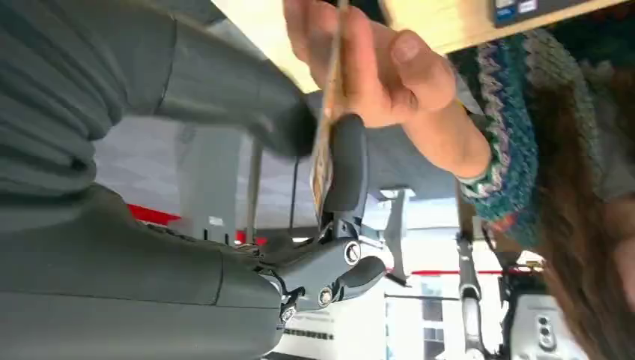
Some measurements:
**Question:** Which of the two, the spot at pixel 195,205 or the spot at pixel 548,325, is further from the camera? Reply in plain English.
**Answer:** Of the spot at pixel 195,205 and the spot at pixel 548,325, the more remote from the camera is the spot at pixel 548,325.

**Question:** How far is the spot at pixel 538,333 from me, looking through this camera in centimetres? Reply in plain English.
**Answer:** The distance from the camera to the spot at pixel 538,333 is 140 centimeters.

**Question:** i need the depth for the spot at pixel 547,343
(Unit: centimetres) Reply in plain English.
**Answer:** The spot at pixel 547,343 sits 138 centimeters from the camera.

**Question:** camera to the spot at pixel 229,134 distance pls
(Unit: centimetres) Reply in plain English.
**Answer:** From where the picture was taken, the spot at pixel 229,134 is about 136 centimeters away.

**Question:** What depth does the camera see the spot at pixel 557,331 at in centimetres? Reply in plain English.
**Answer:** Along the camera's viewing axis, the spot at pixel 557,331 is 137 centimeters out.

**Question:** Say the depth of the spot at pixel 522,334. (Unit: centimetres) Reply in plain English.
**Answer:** The distance between the lens and the spot at pixel 522,334 is 143 centimeters.

